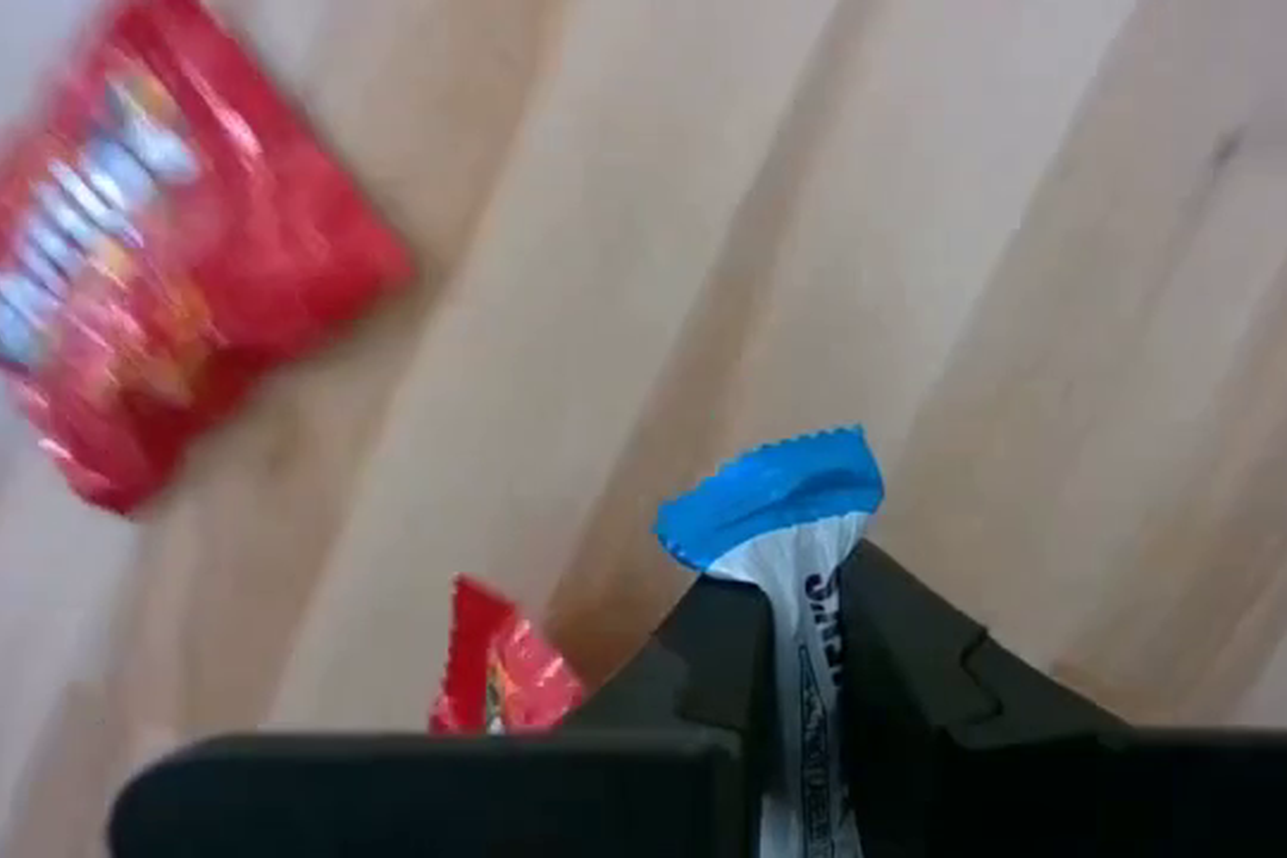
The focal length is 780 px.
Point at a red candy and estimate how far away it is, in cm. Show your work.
Pixel: (156, 239)
Edge pixels: (32, 120), (256, 383)
Size in pixels = sqrt((256 - 32)**2 + (383 - 120)**2) = 345 px
Real size ~ 6.6 cm
Distance from the camera = focal length * real size / size in pixels = 780 * 6.6 / 345 = 14.9 cm
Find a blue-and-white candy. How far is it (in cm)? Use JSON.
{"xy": [773, 515], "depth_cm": 9.6}
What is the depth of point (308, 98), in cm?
14.6
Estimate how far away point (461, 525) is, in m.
0.15
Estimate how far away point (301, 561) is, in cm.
15.6
